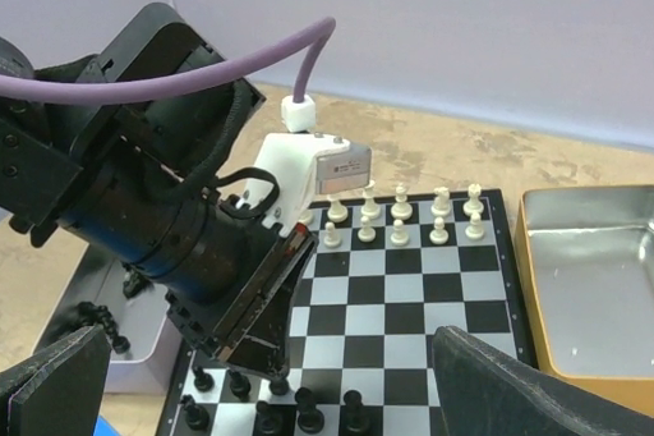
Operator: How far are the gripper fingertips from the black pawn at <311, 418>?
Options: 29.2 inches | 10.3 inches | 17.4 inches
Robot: 10.3 inches
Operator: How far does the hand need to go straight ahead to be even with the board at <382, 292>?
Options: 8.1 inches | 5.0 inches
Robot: 8.1 inches
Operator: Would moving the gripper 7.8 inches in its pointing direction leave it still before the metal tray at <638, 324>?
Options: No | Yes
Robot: No
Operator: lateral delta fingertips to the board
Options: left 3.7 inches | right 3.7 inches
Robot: right 3.7 inches
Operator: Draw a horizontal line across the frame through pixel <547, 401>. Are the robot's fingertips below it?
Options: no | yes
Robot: no
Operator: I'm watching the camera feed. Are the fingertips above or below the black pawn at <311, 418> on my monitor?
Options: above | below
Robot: above
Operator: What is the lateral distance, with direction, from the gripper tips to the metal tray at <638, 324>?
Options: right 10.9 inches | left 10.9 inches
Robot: right 10.9 inches
